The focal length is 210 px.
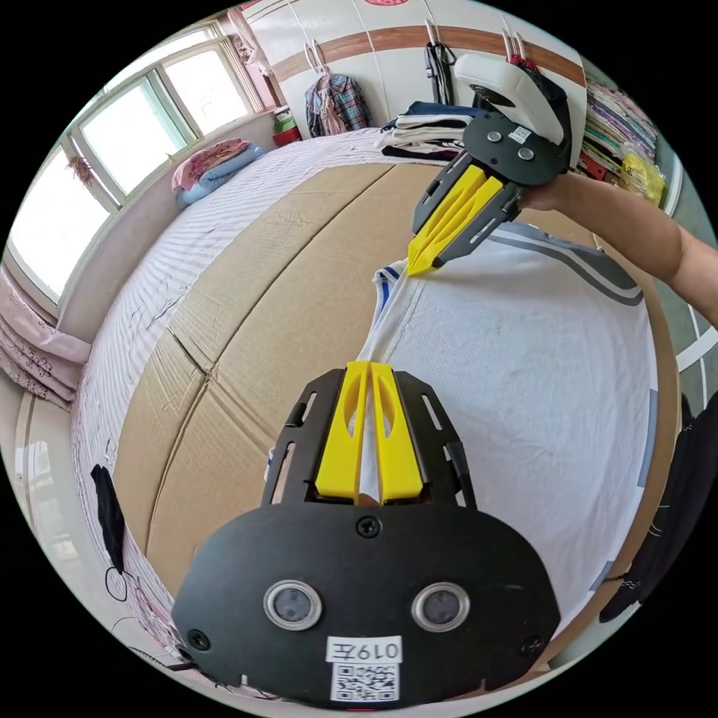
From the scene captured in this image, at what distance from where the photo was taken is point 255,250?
36.6 centimetres

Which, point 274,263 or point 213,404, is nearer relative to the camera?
point 213,404

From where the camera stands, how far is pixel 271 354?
252mm

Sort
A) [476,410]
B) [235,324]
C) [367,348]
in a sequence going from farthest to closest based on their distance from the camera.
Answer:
[235,324], [367,348], [476,410]

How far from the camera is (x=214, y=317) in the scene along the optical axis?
31.6 cm

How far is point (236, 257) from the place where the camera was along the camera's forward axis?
375 millimetres

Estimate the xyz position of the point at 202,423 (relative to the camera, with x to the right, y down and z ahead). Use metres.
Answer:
(-0.227, 0.086, 0.242)

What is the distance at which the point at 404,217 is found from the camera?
29.9 cm

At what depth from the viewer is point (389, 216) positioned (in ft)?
1.013

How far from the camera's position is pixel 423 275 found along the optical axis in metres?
0.229

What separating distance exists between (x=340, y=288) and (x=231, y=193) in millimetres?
1088

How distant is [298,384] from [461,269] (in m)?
0.233

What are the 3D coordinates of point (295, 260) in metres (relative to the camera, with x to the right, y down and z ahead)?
(-0.110, -0.170, 0.315)

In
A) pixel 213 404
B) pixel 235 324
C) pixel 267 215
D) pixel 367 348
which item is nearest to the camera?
pixel 367 348

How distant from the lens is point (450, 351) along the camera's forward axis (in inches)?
7.52

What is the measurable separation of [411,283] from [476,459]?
192 millimetres

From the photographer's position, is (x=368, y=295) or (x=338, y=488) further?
(x=368, y=295)

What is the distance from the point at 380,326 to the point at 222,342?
24.6cm

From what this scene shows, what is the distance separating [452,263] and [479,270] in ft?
0.109

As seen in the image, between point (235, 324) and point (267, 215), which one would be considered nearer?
point (235, 324)

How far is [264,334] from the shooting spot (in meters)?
0.268

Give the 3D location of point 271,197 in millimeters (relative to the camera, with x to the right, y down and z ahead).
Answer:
(-296, -547, 529)

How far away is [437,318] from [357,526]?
0.654ft
